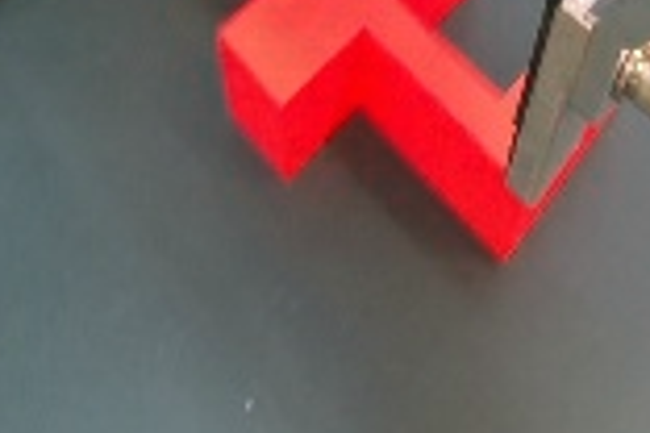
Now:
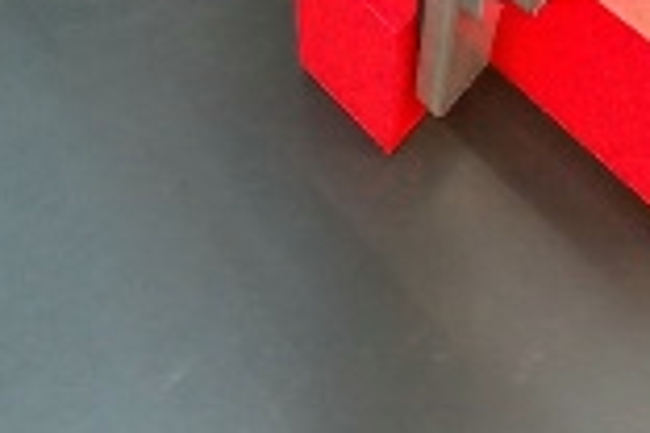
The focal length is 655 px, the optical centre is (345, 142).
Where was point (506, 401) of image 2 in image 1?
[336, 337]
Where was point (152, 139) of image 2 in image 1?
[110, 149]
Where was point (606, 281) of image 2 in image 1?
[416, 261]
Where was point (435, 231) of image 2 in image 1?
[302, 222]
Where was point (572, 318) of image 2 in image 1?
[389, 285]
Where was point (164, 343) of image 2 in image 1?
[111, 291]
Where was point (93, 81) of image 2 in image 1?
[70, 105]
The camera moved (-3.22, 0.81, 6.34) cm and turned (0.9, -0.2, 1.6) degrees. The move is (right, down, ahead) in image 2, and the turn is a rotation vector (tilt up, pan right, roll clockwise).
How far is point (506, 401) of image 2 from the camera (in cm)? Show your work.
Same point in image 1: (336, 337)
Lens distortion: small, but non-square pixels can throw off triangulation
Estimated depth ~ 12.6 cm
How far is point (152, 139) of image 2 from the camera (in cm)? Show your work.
Same point in image 1: (110, 149)
Lens distortion: small
Without the rotation = (110, 149) rotated by (-0.9, 0.2, -1.6) degrees = (113, 166)
Disparity in x = 113 - 152 = -39 px
Pixels from centre = 113 - 345 = -232 px
Depth = (focal length * move right - pixels from centre * move ahead) / disparity = (655 * (-3.22) - (-232) * 6.34) / (-39) = (-2109.1 - (-1470.88)) / (-39) = -638.22 / (-39) = 16.4 cm
